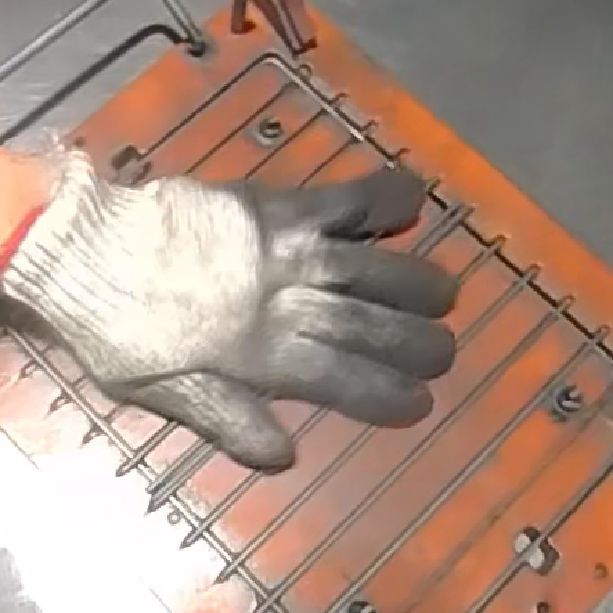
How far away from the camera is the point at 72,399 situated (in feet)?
1.16

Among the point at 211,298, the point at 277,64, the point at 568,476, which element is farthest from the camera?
the point at 277,64

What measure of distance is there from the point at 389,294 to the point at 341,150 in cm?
8.5

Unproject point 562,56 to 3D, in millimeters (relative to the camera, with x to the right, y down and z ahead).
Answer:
(124, -122, 465)

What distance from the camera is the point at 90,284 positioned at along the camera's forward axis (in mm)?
321

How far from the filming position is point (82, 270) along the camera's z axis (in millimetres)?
318

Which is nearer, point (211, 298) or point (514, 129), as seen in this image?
point (211, 298)

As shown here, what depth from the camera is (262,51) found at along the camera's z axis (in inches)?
16.92

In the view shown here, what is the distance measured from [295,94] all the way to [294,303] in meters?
0.12

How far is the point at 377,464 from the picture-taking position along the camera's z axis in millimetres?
365

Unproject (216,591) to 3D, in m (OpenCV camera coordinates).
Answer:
(-0.036, 0.116, 0.336)

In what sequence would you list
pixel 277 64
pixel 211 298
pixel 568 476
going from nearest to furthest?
pixel 211 298
pixel 568 476
pixel 277 64

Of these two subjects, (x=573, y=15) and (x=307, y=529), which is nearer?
(x=307, y=529)

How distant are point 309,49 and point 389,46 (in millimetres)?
50

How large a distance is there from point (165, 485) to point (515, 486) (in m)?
0.15

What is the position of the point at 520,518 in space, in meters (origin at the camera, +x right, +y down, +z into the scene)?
(0.089, 0.090, 0.367)

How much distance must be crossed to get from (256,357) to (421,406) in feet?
0.24

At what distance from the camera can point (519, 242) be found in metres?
0.41

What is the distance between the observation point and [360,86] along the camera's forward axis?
440 millimetres

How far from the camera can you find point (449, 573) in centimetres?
35.4

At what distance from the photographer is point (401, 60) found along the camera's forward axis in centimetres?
46.0

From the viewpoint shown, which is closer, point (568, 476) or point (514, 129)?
point (568, 476)

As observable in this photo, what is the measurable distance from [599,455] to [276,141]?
20.1 centimetres
